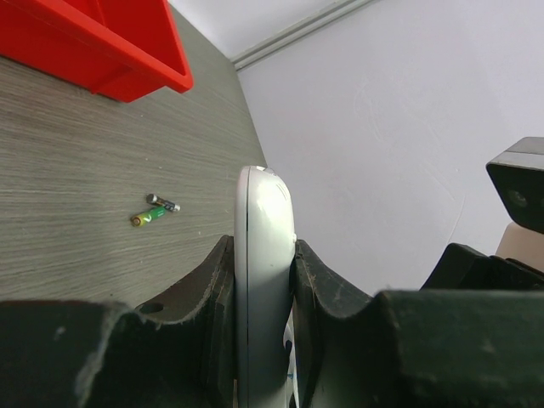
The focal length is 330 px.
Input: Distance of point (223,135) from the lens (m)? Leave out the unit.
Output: 0.594
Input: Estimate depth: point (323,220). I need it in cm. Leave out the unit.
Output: 77.4
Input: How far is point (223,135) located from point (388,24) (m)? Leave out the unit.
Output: 0.486
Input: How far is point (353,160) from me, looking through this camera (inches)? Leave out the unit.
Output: 30.0
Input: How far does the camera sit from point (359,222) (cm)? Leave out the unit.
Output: 75.0
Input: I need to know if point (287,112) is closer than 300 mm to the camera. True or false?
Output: false
